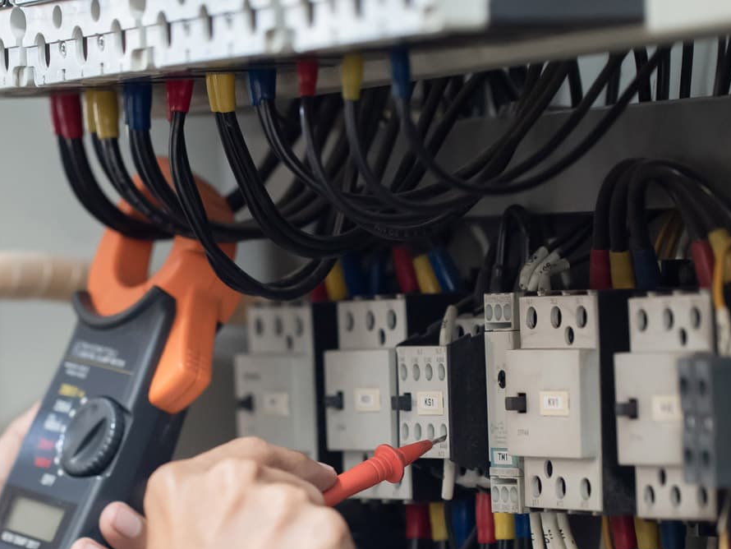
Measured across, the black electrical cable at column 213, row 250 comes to 7 millimetres.
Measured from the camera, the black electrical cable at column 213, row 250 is 1112 millimetres away.
